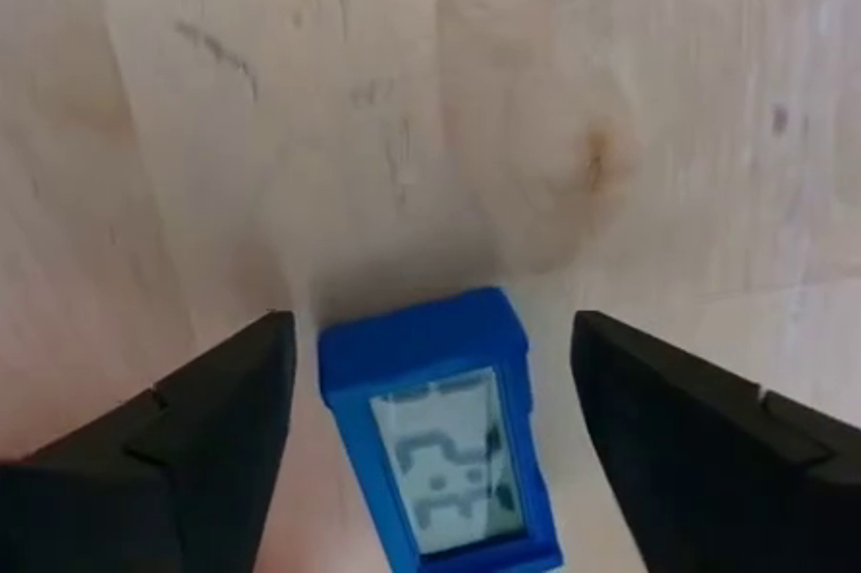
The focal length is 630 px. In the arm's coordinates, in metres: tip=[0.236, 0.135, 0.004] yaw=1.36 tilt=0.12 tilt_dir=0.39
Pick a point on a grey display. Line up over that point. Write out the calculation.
Grey display: at (439, 438)
Spot straight below the gripper: (431, 334)
Gap right in the picture ≈ 0.002 m
Gap up in the picture ≈ -0.019 m
Picture right, in the arm's axes = (cos(yaw), sin(yaw)) = (cos(1.36), sin(1.36)) = (0.209, 0.978)
Picture up, in the arm's axes = (-sin(yaw), cos(yaw)) = (-0.978, 0.209)
Move = gap right × picture right + gap up × picture up = 0.002 × (0.209, 0.978) + (-0.019) × (-0.978, 0.209) = (0.019, -0.002) m
New position = tip + move = (0.236, 0.135) + (0.019, -0.002) = (0.255, 0.133) m
Distance to move = √(0.019² + (-0.002)²) = 0.019 m
Lined up to begin with (within 0.02 m)? 0.019 < 0.02, so yes
